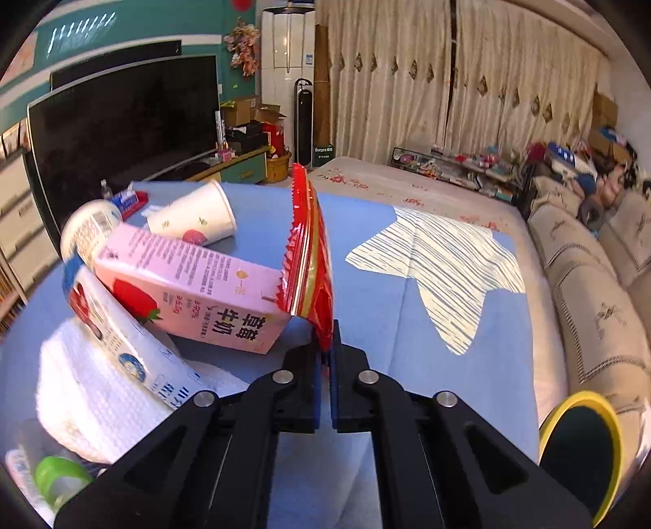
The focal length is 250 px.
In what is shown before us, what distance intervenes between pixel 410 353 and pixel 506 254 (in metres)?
0.174

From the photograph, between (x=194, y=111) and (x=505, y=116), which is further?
(x=505, y=116)

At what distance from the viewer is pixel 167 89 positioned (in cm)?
112.4

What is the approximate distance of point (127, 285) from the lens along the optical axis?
10.4cm

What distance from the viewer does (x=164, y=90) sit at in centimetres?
111.3

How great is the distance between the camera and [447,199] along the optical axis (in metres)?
1.645

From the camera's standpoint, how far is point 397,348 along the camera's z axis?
17.2cm

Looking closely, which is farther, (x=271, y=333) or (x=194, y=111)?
(x=194, y=111)

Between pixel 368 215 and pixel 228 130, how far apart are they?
189.4 cm

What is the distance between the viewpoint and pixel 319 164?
7.840ft

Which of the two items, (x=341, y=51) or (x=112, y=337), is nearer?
(x=112, y=337)

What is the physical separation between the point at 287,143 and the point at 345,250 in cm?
230.1

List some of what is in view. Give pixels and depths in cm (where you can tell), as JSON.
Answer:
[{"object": "red wrapper", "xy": [309, 244], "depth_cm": 8.8}, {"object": "yellow-rimmed bin", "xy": [582, 448]}]

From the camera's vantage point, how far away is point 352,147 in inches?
97.56

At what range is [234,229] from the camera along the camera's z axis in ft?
0.786

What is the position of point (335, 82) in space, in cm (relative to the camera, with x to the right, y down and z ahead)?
(12.7, -193.2, 211.4)

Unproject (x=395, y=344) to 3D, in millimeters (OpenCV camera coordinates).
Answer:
(54, 58, 174)

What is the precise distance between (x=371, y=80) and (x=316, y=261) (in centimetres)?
267.2
